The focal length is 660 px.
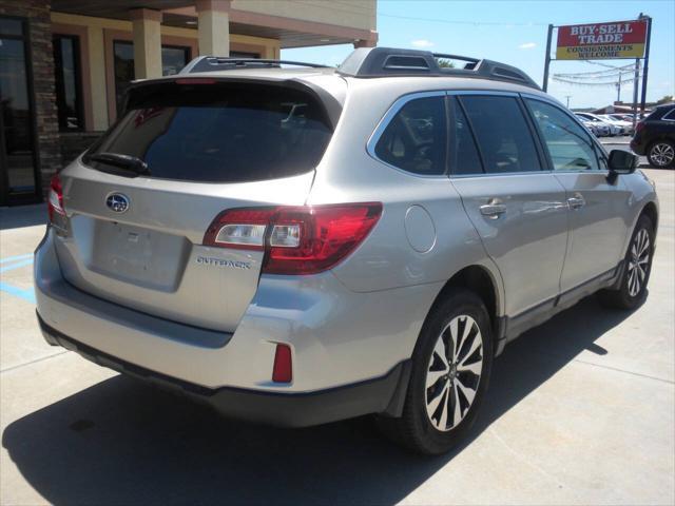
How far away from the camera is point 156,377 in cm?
263

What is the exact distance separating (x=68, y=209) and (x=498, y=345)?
7.43ft

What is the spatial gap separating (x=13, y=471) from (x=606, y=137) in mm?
45698

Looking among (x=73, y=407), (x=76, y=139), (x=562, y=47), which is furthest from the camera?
(x=562, y=47)

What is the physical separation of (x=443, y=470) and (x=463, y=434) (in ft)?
0.91

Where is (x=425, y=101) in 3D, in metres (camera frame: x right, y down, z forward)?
(0.42, -0.73, 3.16)

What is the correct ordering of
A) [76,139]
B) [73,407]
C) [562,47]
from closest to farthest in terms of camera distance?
[73,407] < [76,139] < [562,47]

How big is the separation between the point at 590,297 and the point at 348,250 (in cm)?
411

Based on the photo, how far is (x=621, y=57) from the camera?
37.8 metres

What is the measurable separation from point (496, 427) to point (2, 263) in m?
5.17

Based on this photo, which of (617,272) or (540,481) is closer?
(540,481)

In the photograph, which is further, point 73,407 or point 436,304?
point 73,407

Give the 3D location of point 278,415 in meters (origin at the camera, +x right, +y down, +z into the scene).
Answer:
(-0.22, 0.60, 2.43)

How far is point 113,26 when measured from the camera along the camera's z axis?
14.2 m

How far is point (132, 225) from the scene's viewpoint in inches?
107

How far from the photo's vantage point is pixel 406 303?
267 centimetres

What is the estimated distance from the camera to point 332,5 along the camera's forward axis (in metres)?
16.3

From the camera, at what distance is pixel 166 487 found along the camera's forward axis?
112 inches

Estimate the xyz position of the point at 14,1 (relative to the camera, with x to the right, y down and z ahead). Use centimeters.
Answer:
(-444, -346, 903)

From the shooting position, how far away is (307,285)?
7.78 feet

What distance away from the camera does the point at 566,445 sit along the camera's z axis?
129 inches

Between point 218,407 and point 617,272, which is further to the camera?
point 617,272

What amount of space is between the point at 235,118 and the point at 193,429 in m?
1.61
